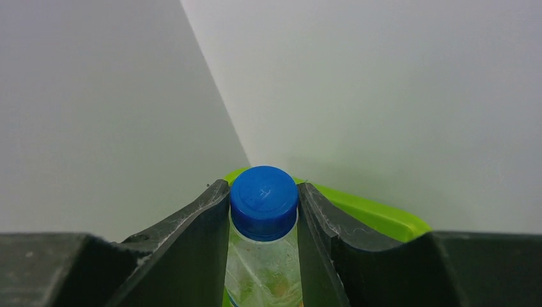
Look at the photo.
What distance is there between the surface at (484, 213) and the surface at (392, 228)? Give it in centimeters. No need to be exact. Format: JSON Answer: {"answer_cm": 11}
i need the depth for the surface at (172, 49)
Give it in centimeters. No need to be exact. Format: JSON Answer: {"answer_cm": 45}
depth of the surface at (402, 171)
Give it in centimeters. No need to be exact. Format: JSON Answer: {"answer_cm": 36}
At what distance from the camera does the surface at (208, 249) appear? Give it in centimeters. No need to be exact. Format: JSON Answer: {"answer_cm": 9}
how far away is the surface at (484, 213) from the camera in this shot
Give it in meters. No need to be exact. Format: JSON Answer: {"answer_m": 0.32}
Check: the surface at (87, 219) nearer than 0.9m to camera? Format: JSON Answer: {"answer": true}
